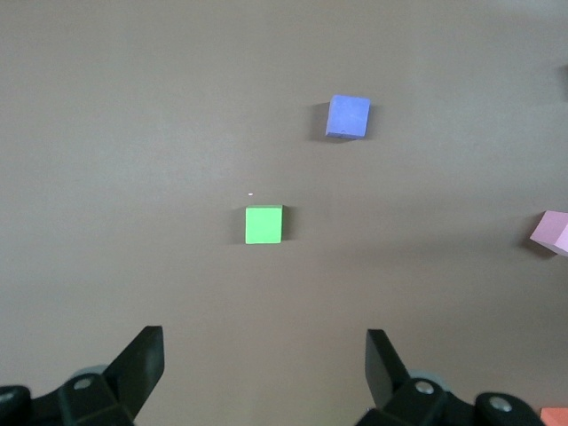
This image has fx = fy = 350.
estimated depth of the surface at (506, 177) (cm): 62
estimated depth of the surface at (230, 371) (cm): 67
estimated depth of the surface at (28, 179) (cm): 63
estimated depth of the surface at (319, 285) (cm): 65
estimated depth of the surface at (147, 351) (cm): 13
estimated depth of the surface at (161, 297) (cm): 66
